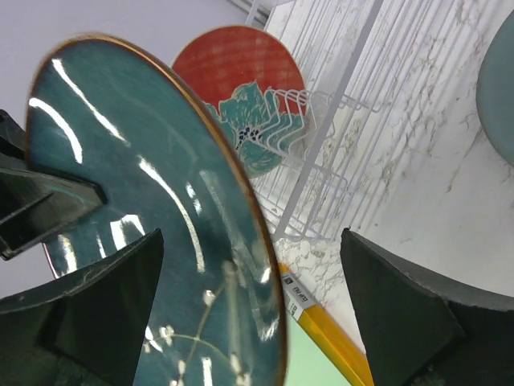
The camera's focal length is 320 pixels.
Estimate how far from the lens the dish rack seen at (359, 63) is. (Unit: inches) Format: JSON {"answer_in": 17.5}
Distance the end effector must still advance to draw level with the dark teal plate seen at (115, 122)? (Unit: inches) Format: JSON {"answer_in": 1.6}
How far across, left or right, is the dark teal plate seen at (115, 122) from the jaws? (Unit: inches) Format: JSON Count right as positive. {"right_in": -2.5}
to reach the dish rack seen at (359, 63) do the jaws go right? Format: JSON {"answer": true}
